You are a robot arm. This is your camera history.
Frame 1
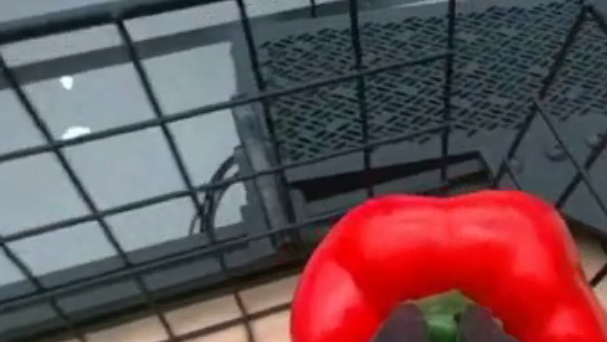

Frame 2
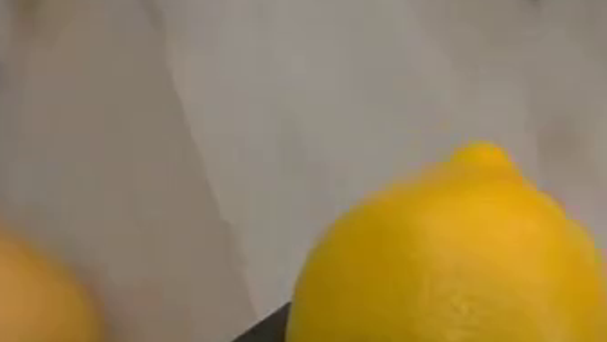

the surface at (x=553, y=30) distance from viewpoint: 20.5 cm
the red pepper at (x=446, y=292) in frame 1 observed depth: 11.8 cm
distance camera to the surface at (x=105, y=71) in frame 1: 156.8 cm
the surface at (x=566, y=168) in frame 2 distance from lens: 18.1 cm
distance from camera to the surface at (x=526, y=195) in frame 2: 7.6 cm
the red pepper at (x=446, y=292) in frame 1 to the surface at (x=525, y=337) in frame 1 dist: 1.9 cm
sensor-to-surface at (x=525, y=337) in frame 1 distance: 11.1 cm
